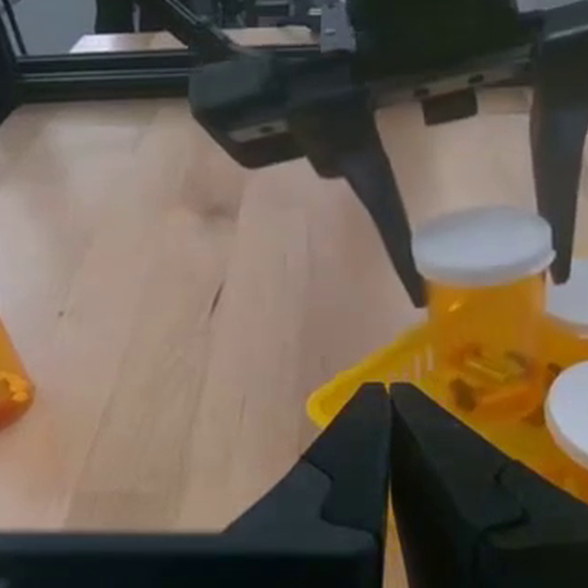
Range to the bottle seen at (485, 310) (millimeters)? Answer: 199mm, roughly.
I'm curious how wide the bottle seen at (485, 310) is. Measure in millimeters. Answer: 40mm wide.
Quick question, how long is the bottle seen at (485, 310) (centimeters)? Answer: Probably 7.4cm.
